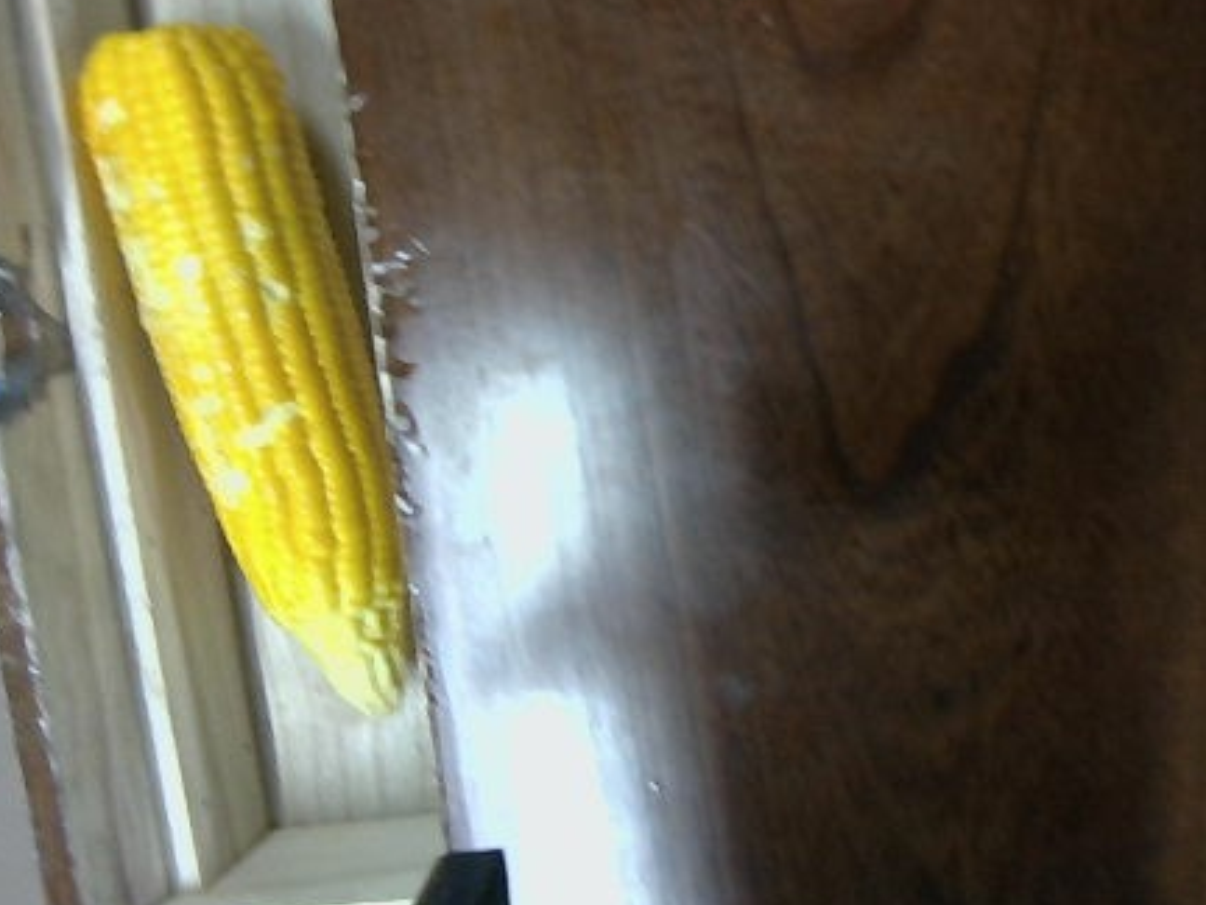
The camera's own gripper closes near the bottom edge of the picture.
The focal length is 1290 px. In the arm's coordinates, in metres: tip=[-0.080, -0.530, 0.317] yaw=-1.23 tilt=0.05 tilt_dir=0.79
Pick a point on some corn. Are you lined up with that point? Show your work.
Corn: pixel (188, 129)
Spot straight below the gripper: (869, 643)
Offset right in the picture ~ -0.157 m
Offset up in the picture ~ 0.115 m
Picture right, in the arm's axes = (cos(yaw), sin(yaw)) = (cos(-1.23), sin(-1.23)) = (0.334, -0.942)
Picture up, in the arm's axes = (-sin(yaw), cos(yaw)) = (0.942, 0.334)
Move = offset right * picture right + offset up * picture up = -0.157 * (0.334, -0.942) + 0.115 * (0.942, 0.334) = (0.056, 0.186) m
New position = tip + move = (-0.080, -0.530) + (0.056, 0.186) = (-0.024, -0.344) m
Distance to move = sqrt(0.056**2 + 0.186**2) = 0.194 m
Lined up (within 0.02 m)? 0.194 >= 0.02, so no
